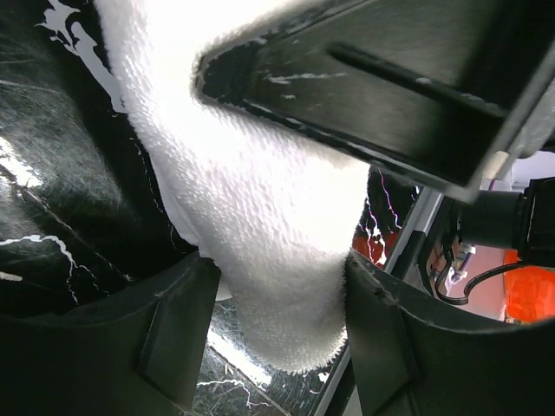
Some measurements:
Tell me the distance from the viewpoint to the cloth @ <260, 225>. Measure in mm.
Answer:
The cloth @ <260, 225> sits about 109 mm away.
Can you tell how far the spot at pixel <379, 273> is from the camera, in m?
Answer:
About 0.109 m from the camera.
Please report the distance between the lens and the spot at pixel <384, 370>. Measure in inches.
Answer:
Roughly 3.4 in.
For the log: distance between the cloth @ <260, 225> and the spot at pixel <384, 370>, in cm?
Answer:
It comes to 5.4 cm.
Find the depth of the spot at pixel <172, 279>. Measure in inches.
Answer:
Depth: 4.0 in.
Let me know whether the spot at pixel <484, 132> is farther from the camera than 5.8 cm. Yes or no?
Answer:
yes
